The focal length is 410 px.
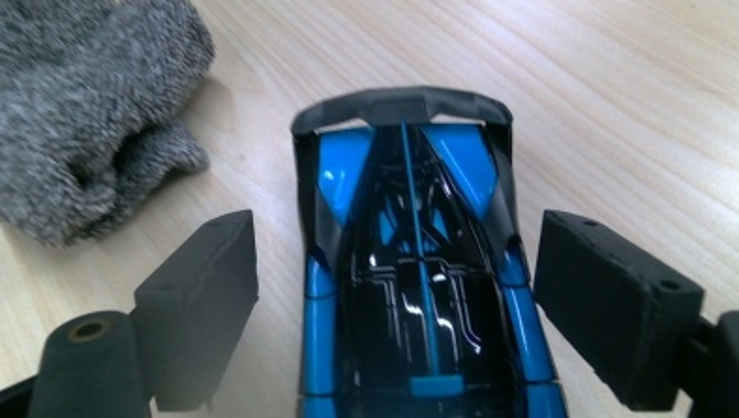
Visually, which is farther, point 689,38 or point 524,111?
point 689,38

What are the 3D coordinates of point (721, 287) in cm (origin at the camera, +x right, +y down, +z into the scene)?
(11.5, 2.6, 13.5)

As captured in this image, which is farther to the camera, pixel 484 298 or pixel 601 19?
pixel 601 19

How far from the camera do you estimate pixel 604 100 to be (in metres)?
0.173

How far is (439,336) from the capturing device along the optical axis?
0.093 metres

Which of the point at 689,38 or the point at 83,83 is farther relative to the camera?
the point at 689,38

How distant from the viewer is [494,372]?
0.093 metres

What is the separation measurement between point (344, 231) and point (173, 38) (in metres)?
0.100

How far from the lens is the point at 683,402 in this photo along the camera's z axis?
0.330ft

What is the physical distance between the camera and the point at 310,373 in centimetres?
10.0

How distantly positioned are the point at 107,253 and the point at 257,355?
0.217 ft

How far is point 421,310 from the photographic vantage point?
96 mm

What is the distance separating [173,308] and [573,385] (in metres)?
0.114

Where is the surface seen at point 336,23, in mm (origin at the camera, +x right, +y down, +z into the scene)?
(-16, -90, 196)

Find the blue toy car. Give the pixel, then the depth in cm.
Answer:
(419, 274), 10.0 cm

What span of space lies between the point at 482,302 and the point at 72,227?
12.4 cm

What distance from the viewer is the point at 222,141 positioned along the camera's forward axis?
16.3 centimetres

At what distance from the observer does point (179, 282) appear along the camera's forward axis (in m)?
0.065
